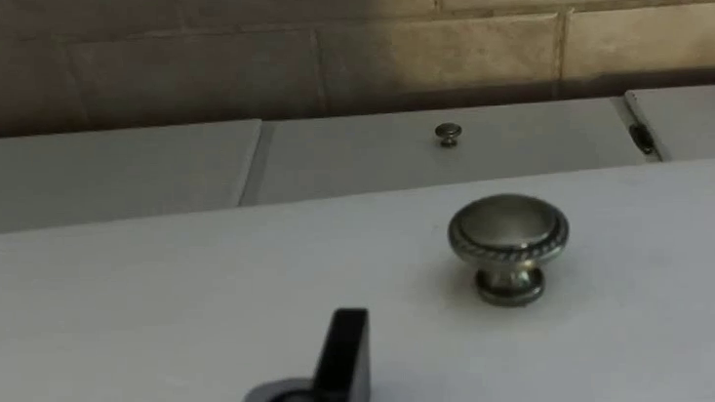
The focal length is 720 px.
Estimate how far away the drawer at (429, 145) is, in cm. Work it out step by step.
Actual span ≈ 41.9 cm
Endpoints: (255, 164), (628, 125)
Span in the image = sqrt((628 - 255)^2 + (164 - 125)^2) = 375 px
Distance = focal length * actual span / span in the image = 720 * 41.9 / 375 = 80.4 cm
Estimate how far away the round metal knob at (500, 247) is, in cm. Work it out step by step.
Actual span ≈ 2.7 cm
Endpoints: (478, 293), (526, 196)
Span in the image = sqrt((526 - 478)^2 + (293 - 196)^2) = 108 px
Distance = focal length * actual span / span in the image = 720 * 2.7 / 108 = 18.0 cm
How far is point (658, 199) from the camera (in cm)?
21.0
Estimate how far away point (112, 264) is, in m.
0.206
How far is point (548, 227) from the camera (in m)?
0.167
